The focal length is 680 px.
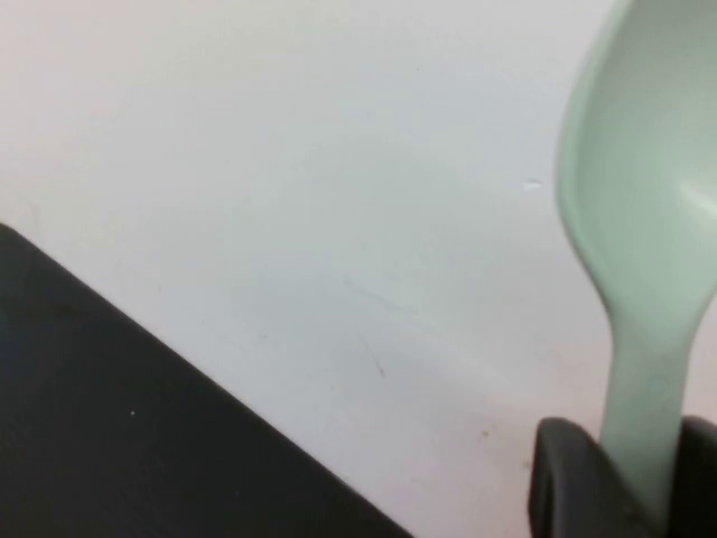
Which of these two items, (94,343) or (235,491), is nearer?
(235,491)

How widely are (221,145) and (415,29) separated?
0.402ft

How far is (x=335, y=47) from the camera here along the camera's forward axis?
26.2 cm

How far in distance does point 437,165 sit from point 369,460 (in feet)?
0.521

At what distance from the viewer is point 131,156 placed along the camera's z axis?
37.0cm

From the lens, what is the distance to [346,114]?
270 millimetres

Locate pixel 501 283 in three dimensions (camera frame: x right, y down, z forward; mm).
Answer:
(55, 0, 258)

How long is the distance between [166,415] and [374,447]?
0.388 feet

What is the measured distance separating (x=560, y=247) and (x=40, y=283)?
0.351 meters

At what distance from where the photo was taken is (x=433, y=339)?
0.944 feet

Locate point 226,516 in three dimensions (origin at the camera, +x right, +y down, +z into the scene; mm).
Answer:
(-61, 110, 323)

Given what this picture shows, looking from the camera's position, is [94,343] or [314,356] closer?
[314,356]

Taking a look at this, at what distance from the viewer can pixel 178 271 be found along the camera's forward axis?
0.378 m

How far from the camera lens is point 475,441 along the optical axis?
0.295m

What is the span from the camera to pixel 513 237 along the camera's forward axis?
9.74 inches

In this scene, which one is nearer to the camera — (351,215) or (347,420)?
(351,215)

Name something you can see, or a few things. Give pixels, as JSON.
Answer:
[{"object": "spoon", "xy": [655, 224]}]

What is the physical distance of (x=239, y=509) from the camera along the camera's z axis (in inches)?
12.89
